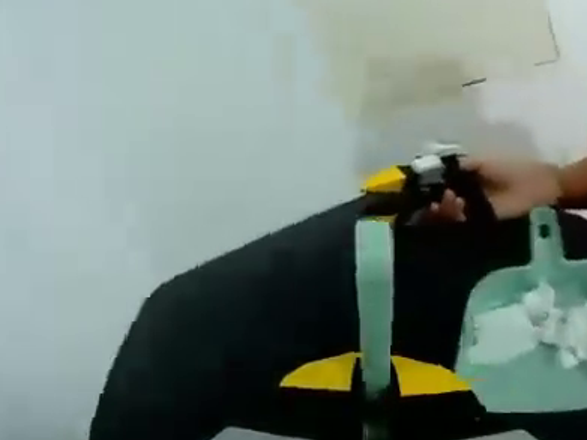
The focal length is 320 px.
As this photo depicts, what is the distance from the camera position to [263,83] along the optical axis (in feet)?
1.871

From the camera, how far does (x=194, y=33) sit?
1.727ft

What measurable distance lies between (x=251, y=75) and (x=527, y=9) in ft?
2.177

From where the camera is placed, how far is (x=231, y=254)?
63.5 cm

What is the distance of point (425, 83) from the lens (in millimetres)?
569

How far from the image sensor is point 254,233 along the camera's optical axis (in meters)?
0.669

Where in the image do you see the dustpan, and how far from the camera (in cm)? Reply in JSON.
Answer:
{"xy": [554, 329], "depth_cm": 16.7}

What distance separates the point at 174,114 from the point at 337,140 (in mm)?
332

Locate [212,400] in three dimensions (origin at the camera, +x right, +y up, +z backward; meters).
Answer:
(-0.097, -0.188, -0.293)

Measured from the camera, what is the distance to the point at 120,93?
0.544 metres

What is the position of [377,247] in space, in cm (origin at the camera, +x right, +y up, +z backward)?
(2.3, -0.8, -8.6)

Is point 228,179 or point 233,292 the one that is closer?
point 233,292

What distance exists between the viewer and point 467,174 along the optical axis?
0.360 metres

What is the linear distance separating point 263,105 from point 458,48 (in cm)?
42.7

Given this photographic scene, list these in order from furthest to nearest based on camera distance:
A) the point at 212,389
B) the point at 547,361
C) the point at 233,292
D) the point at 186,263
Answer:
the point at 186,263
the point at 233,292
the point at 212,389
the point at 547,361

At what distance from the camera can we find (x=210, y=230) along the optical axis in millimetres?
659

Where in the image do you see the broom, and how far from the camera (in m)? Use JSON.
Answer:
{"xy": [374, 292], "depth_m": 0.087}

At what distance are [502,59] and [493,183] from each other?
421 mm

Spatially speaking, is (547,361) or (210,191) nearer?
(547,361)
